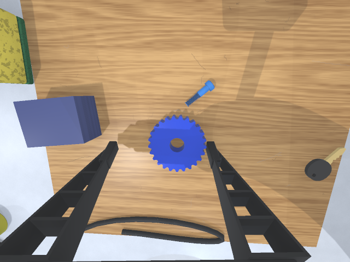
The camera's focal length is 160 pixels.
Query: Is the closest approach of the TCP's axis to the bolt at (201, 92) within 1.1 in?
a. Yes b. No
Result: b
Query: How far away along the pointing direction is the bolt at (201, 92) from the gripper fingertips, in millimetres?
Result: 15 mm
